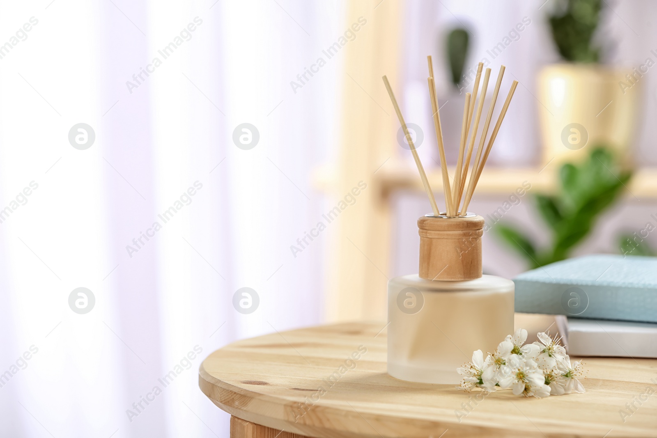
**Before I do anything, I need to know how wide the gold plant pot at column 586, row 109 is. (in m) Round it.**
0.15 metres.

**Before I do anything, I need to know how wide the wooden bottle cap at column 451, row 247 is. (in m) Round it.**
0.04 metres.

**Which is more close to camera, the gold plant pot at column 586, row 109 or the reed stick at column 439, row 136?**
The reed stick.

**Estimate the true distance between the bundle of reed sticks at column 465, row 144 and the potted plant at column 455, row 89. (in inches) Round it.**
28 inches.

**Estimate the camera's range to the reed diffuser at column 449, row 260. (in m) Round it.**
0.62 metres.

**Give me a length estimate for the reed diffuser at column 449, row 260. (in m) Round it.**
0.19 metres.

